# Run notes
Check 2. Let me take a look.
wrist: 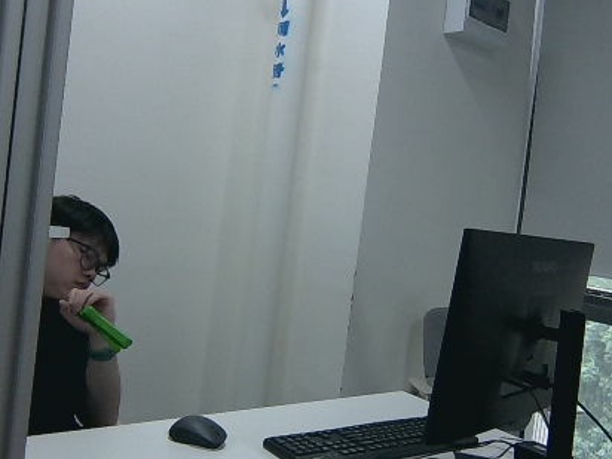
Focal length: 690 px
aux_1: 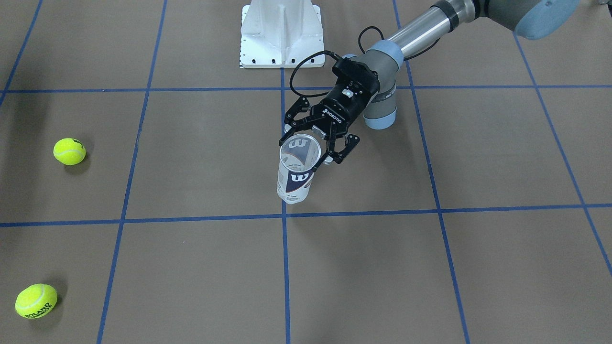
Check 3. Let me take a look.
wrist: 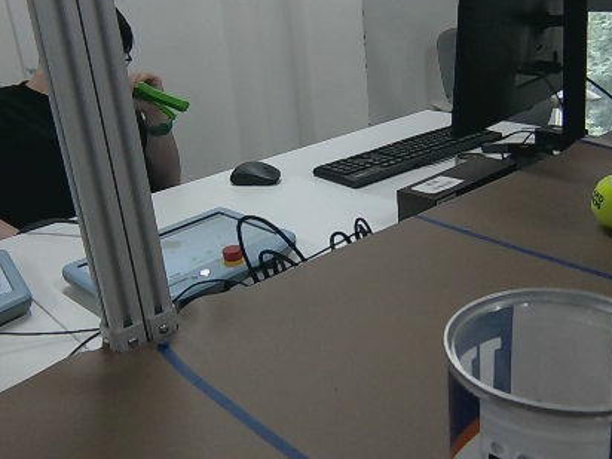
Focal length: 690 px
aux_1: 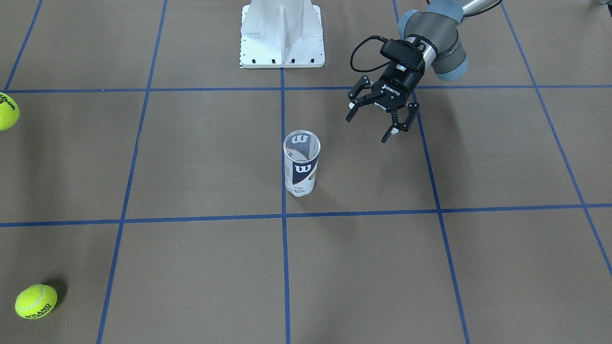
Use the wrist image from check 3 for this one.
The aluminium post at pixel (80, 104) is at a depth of 0.6 m.
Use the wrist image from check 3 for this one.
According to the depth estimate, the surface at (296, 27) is 2.7 m from the camera.
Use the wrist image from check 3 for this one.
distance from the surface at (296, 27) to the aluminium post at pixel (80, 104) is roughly 2.2 m
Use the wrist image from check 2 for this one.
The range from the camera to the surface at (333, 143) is 2.5 m.
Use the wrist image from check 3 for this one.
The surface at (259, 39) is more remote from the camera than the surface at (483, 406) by 2.5 m.
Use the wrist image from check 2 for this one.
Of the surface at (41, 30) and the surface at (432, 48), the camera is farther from the surface at (432, 48).
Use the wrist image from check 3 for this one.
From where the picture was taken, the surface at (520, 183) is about 1.0 m away.
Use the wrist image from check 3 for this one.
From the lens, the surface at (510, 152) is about 1.3 m away.
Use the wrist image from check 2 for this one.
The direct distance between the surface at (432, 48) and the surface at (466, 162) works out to 0.5 m.
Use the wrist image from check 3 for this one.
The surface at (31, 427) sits 0.6 m from the camera.
